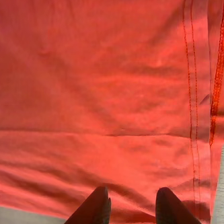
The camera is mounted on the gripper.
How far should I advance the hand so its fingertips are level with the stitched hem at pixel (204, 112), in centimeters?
13.1 centimetres.
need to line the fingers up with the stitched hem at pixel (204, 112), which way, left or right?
Right.
